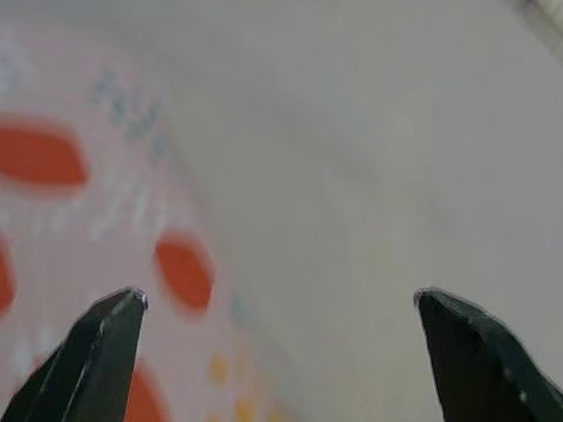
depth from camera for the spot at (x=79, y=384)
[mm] 72
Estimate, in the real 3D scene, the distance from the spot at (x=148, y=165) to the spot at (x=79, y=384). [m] 0.250
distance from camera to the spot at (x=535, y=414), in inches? 2.9
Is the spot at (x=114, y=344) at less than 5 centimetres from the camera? No.
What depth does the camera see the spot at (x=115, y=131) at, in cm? 30.9
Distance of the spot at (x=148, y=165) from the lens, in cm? 30.9
